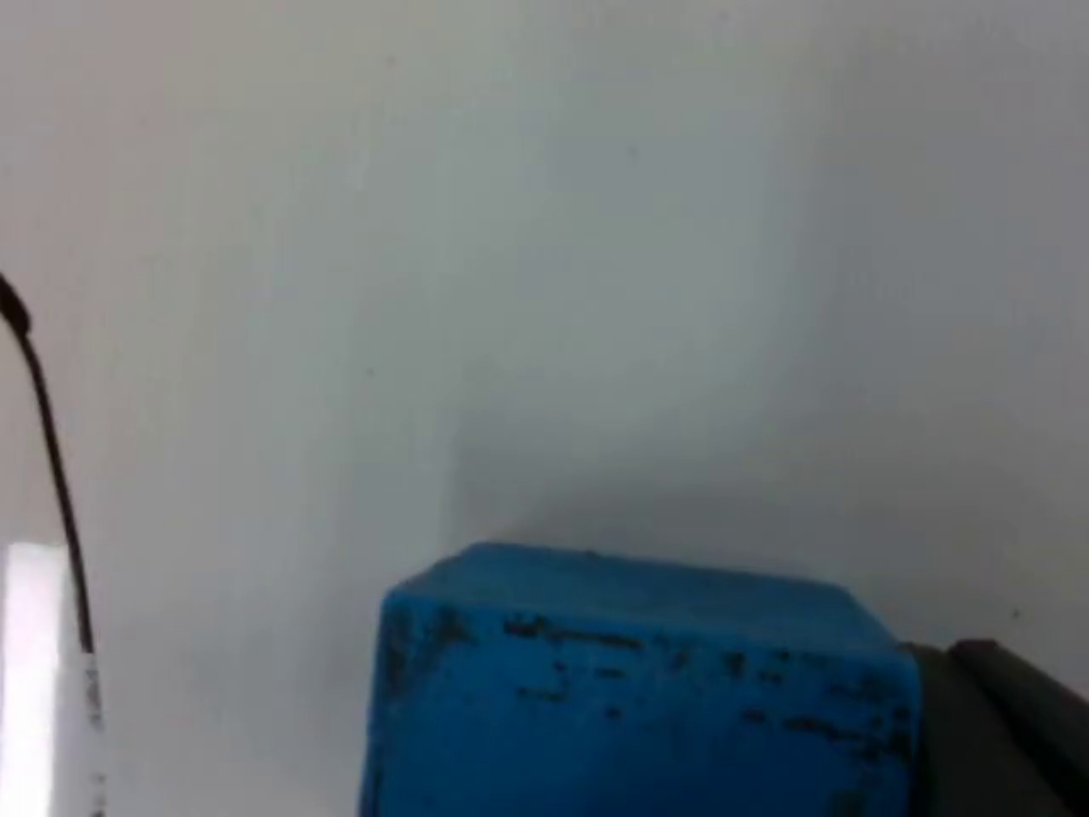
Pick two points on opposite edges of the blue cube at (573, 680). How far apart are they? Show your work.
Actual span: about 5.0 cm
Endpoints: (373, 680), (919, 680)
Apparent span = 919 - 373 = 546 px
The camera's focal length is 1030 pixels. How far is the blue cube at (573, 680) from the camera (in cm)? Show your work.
Distance = focal length * actual span / apparent span = 1030 * 5.0 / 546 = 9.4 cm
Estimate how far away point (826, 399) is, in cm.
14.1
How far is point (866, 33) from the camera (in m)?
0.14
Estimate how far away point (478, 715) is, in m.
0.10
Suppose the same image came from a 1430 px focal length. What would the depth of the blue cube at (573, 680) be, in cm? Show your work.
Distance = focal length * actual span / apparent span = 1430 * 5.0 / 546 = 13.1 cm
